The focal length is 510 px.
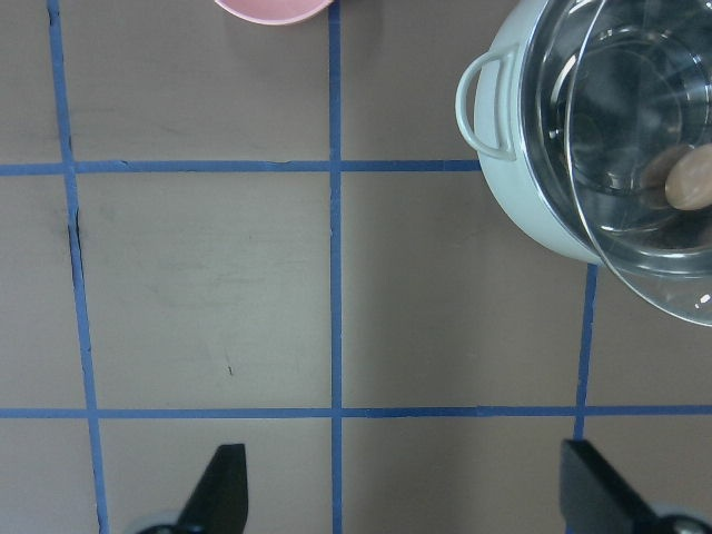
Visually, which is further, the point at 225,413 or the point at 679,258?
the point at 225,413

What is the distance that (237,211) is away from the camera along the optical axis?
46.9 centimetres

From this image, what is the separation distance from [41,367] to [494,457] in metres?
0.452

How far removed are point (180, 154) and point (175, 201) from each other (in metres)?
0.043

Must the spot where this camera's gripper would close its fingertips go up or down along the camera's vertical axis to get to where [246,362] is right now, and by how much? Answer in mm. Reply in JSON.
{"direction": "down", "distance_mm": 34}

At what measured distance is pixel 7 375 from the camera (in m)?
0.497

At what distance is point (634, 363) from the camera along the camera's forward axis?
19.57 inches

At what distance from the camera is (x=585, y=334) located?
0.492 metres

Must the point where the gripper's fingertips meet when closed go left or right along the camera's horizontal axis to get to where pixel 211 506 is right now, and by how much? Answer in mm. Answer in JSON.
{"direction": "left", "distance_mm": 45}

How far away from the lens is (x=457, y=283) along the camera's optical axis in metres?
0.482

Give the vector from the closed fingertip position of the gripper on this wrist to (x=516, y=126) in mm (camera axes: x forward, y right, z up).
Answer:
(176, 90, 150)

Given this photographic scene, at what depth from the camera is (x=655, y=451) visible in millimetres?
514

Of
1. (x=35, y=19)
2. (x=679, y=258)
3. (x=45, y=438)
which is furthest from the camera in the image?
(x=45, y=438)

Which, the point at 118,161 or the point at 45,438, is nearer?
the point at 118,161

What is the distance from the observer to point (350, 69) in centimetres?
44.7

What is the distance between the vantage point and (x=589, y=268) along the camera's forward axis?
48.1cm

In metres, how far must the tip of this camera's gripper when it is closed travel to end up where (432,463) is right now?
0.385

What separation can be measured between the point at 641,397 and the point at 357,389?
0.913 feet

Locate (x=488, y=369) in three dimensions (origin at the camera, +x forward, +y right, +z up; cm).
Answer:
(49.8, 12.4, -10.0)

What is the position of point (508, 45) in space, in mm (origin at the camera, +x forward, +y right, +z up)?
(348, 100, 150)

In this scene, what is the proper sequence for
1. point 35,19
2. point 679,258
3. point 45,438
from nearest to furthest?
point 679,258 < point 35,19 < point 45,438

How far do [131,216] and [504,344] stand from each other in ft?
1.206

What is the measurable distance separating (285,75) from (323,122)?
0.052m

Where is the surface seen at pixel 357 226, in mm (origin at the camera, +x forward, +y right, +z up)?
(472, -3, 36)

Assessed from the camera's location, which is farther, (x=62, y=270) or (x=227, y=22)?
(x=62, y=270)

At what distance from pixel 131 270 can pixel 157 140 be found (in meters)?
0.122

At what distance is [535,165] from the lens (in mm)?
339
